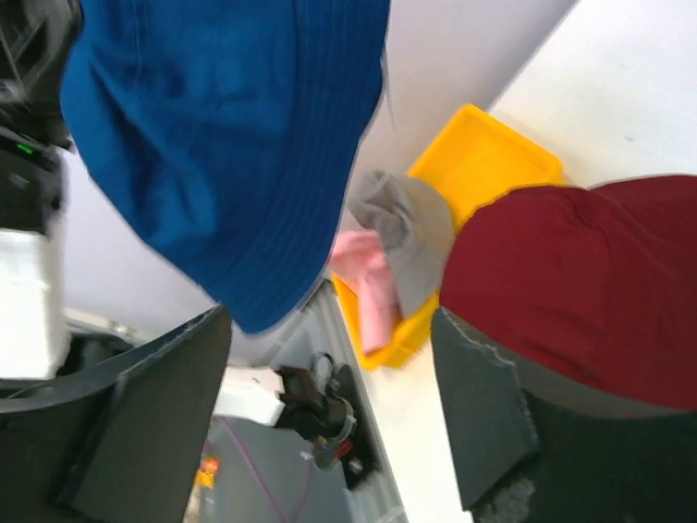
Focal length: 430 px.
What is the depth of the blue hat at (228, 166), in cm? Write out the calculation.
Physical size ≈ 13.9 cm
Edges: (87, 166), (351, 166)
Apparent size = 351 − 87 = 264 px
Depth = focal length × physical size / apparent size = 430 × 13.9 / 264 = 22.6 cm
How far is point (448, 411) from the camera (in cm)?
12.5
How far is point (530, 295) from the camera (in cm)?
24.6
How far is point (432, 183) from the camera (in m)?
0.722
